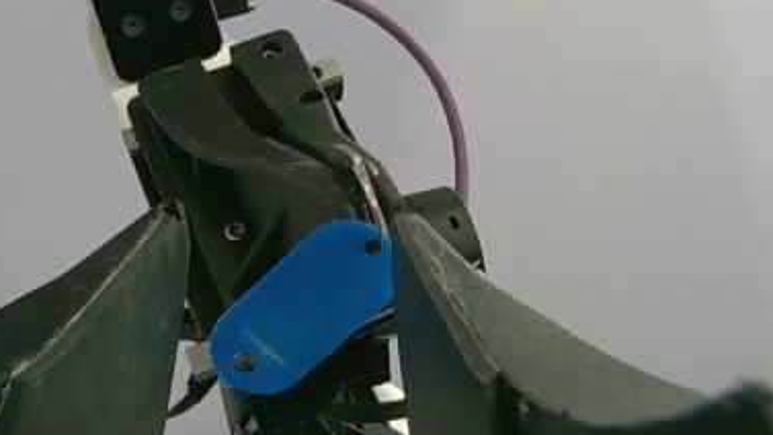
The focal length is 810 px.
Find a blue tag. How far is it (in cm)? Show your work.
Location: (300, 304)
Endpoints: (270, 271), (339, 347)
Span in the image = √((339 - 270)² + (347 - 271)²) = 103 px
Actual span ≈ 2.1 cm
Depth = focal length · actual span / span in the image = 810 · 2.1 / 103 = 16.5 cm
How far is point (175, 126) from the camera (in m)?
0.241
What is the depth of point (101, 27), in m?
0.283
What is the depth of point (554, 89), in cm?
83.2
